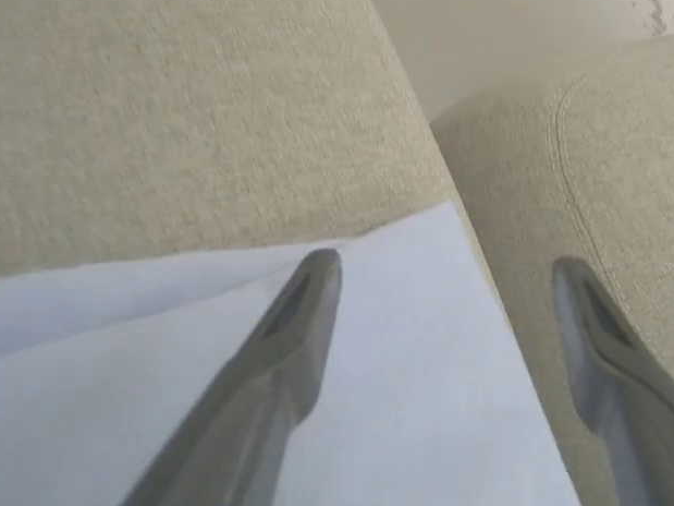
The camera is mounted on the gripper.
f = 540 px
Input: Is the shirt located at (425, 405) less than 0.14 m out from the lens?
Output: No
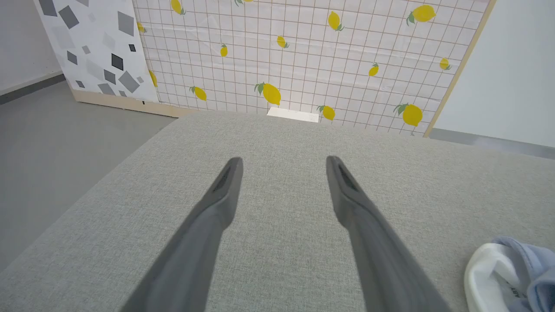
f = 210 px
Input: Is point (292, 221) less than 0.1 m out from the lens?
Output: No
